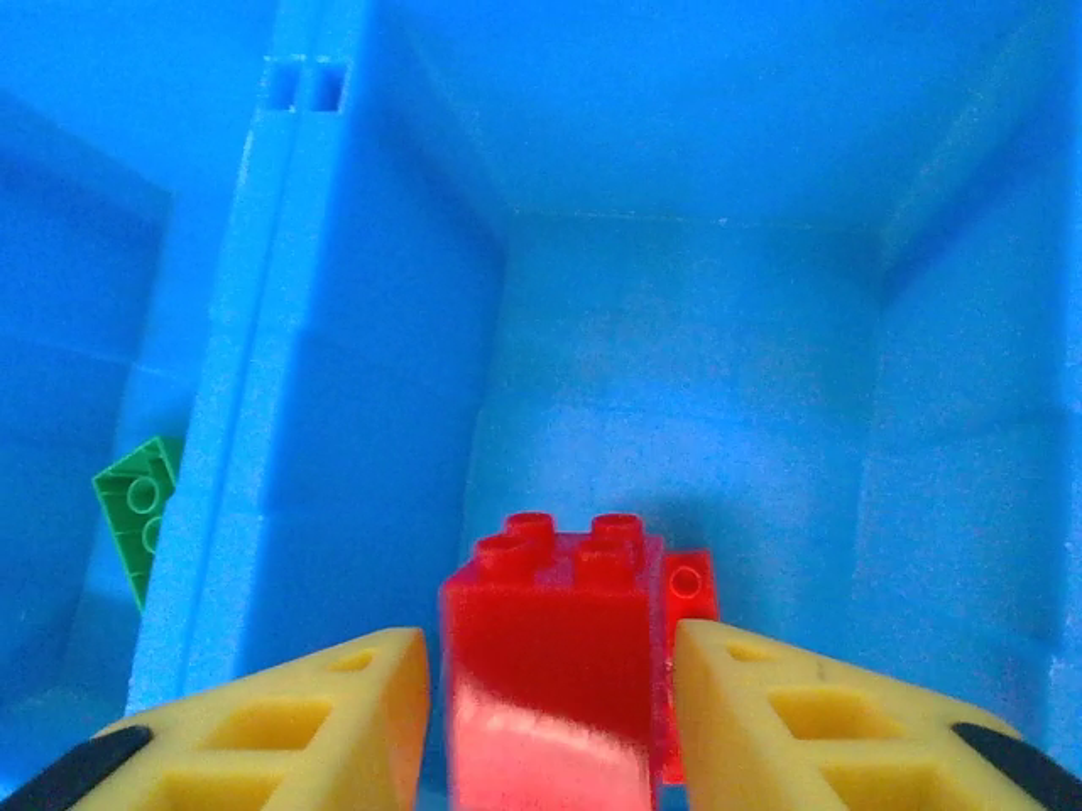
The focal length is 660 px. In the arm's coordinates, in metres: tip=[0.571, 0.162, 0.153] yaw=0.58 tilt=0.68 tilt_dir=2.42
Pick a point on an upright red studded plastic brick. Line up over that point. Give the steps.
Upright red studded plastic brick: pixel (550, 642)
Where the gripper would land: (550, 656)
Error right in the image ≈ 0.000 m
Error up in the image ≈ 0.002 m
Image right, in the arm's axes = (cos(yaw), sin(yaw)) = (cos(0.58), sin(0.58)) = (0.836, 0.548)
Image up, in the arm's axes = (-sin(yaw), cos(yaw)) = (-0.548, 0.836)
Move = error right · image right + error up · image up = 0.000 · (0.836, 0.548) + 0.002 · (-0.548, 0.836) = (-0.001, 0.002) m
Goal = tip + move = (0.571, 0.162) + (-0.001, 0.002) = (0.570, 0.164) m
Distance to move = √((-0.001)² + 0.002²) = 0.002 m
Lined up before moving (within 0.02 m)? 0.002 < 0.02, so yes
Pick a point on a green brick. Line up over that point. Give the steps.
Green brick: pixel (136, 507)
Where the gripper would land: (550, 656)
Error right in the image ≈ -0.171 m
Error up in the image ≈ 0.032 m
Image right, in the arm's axes = (cos(yaw), sin(yaw)) = (cos(0.58), sin(0.58)) = (0.836, 0.548)
Image up, in the arm's axes = (-sin(yaw), cos(yaw)) = (-0.548, 0.836)
Move = error right · image right + error up · image up = -0.171 · (0.836, 0.548) + 0.032 · (-0.548, 0.836) = (-0.160, -0.067) m
Goal = tip + move = (0.571, 0.162) + (-0.160, -0.067) = (0.411, 0.095) m
Distance to move = √((-0.160)² + (-0.067)²) = 0.173 m
Lined up before moving (within 0.02 m)? 0.173 ≥ 0.02, so no
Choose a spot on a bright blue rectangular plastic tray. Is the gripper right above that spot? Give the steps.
Bright blue rectangular plastic tray: pixel (675, 338)
Where the gripper would land: (550, 656)
Error right in the image ≈ 0.019 m
Error up in the image ≈ 0.083 m
Image right, in the arm's axes = (cos(yaw), sin(yaw)) = (cos(0.58), sin(0.58)) = (0.836, 0.548)
Image up, in the arm's axes = (-sin(yaw), cos(yaw)) = (-0.548, 0.836)
Move = error right · image right + error up · image up = 0.019 · (0.836, 0.548) + 0.083 · (-0.548, 0.836) = (-0.030, 0.080) m
Goal = tip + move = (0.571, 0.162) + (-0.030, 0.080) = (0.541, 0.242) m
Distance to move = √((-0.030)² + 0.080²) = 0.085 m
Lined up (within 0.02 m)? 0.085 ≥ 0.02, so no
